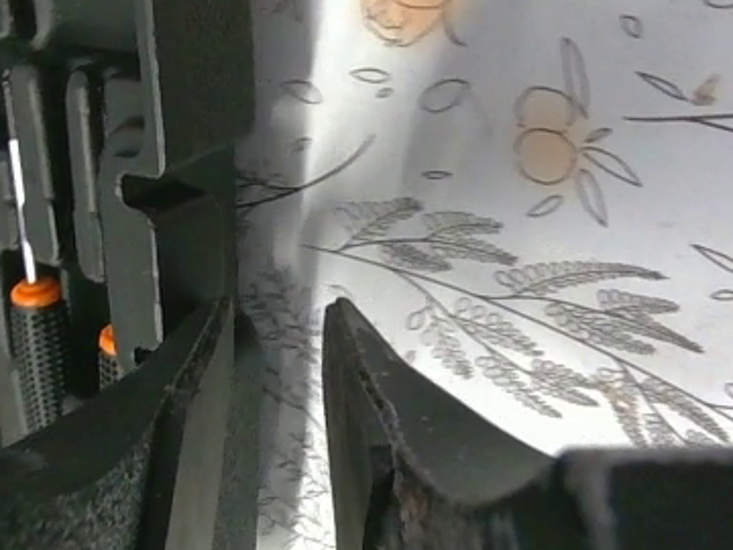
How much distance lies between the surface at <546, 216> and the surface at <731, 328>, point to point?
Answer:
3.5 centimetres.
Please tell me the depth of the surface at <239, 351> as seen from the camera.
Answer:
17.3 centimetres.
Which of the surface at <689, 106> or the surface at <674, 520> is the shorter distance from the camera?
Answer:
The surface at <674, 520>.
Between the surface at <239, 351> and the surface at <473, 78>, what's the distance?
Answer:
7.6 centimetres.
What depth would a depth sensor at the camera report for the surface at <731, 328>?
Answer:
14.2 centimetres.
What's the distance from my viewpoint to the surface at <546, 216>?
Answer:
14.9 centimetres.
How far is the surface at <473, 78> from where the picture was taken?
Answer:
14.5 centimetres.
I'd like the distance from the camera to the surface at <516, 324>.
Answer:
16.0 centimetres.
